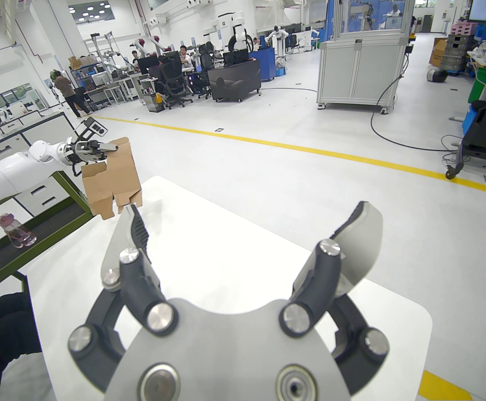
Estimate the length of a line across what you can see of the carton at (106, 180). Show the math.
Real size: about 14.5 cm
Opposite edges: (84, 186), (137, 172)
Size in pixels = sqrt((137 - 84)^2 + (186 - 172)^2) = 55 px
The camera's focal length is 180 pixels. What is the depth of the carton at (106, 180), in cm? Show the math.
Distance = focal length * real size / size in pixels = 180 * 14.5 / 55 = 47.5 cm
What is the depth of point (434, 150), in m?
1.701
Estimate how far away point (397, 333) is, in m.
0.300
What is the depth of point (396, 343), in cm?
28.9
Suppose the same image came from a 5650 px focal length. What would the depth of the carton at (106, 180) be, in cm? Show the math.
Distance = focal length * real size / size in pixels = 5650 * 14.5 / 55 = 1489.5 cm
